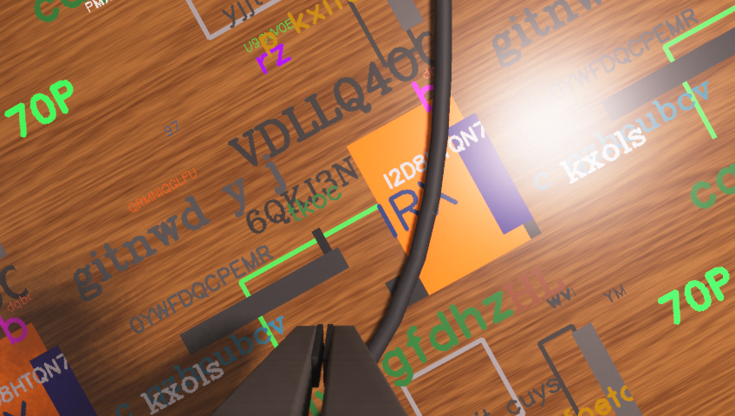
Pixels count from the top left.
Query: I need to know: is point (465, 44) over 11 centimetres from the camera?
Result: Yes
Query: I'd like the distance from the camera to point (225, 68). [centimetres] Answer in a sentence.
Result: Its depth is about 20.2 centimetres.
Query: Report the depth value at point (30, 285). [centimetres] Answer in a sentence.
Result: I'd estimate 20.4 centimetres.
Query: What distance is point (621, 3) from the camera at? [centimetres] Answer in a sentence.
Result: It's about 19.9 centimetres away.
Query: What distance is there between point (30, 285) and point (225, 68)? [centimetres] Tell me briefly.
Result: Looks like 11.4 centimetres.
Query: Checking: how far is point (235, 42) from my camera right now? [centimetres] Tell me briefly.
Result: Looks like 20.1 centimetres.
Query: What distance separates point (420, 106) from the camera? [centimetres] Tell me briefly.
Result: About 20.1 centimetres from the camera.
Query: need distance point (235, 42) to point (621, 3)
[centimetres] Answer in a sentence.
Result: That's roughly 14.9 centimetres.
